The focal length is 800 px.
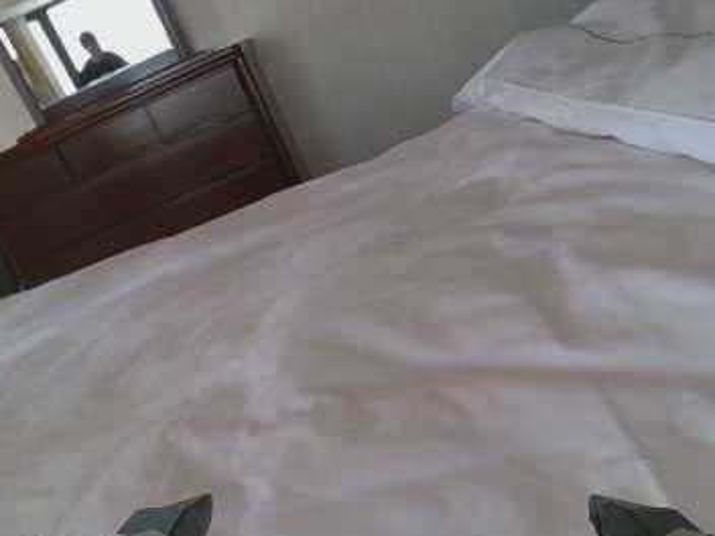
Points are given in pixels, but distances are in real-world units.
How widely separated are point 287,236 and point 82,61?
2.462 meters

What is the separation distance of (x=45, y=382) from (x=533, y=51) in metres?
0.981

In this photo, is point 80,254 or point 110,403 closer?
point 110,403

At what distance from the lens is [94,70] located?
10.744ft

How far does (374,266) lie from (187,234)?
0.706 m

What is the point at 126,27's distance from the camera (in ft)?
10.624

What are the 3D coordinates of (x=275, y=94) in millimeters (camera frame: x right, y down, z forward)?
(-341, -716, 3374)

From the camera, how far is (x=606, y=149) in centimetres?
92.1

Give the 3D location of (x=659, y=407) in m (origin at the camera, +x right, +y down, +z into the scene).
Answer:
(0.177, 0.082, 0.459)

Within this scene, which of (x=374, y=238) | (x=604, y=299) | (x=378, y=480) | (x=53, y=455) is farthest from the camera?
(x=374, y=238)

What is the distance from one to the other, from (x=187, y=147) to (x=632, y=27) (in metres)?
1.961

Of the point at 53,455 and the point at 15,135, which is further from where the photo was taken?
the point at 15,135

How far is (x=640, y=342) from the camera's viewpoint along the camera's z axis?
1.731 ft

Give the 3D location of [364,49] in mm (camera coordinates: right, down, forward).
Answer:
(30, -891, 3340)

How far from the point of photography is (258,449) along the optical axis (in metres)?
0.602

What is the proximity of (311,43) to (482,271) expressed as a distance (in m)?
2.761

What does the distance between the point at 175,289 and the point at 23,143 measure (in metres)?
2.114

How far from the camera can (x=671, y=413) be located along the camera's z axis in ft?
1.478

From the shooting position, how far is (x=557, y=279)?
2.163ft

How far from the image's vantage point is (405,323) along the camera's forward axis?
27.17 inches

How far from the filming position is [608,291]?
604 millimetres

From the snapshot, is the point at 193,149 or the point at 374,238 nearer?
the point at 374,238

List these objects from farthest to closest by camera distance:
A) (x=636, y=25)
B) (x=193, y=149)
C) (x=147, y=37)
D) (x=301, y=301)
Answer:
(x=147, y=37)
(x=193, y=149)
(x=636, y=25)
(x=301, y=301)
